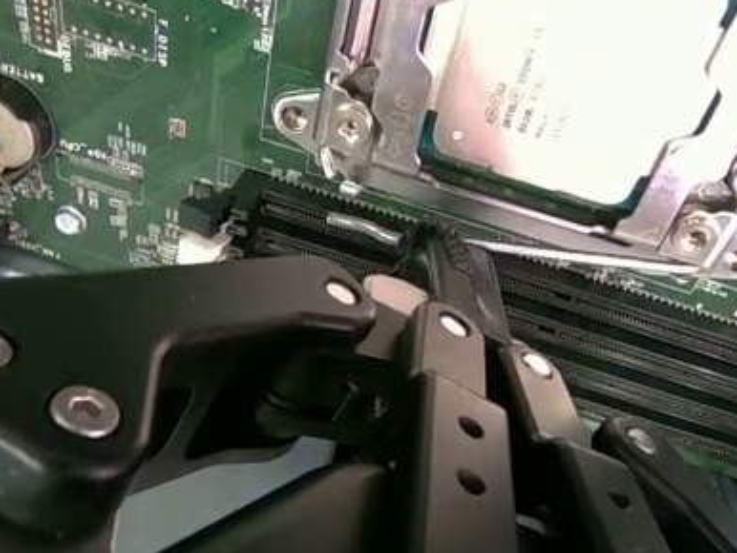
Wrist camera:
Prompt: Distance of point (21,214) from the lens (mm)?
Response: Roughly 195 millimetres.

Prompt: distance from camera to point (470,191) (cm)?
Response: Roughly 15.0 centimetres.

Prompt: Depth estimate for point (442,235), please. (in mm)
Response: It's roughly 156 millimetres from the lens.

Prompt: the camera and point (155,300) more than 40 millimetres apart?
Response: Yes

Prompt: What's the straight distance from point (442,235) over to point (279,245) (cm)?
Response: 3.8 centimetres

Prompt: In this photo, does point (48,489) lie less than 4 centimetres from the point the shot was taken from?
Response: No

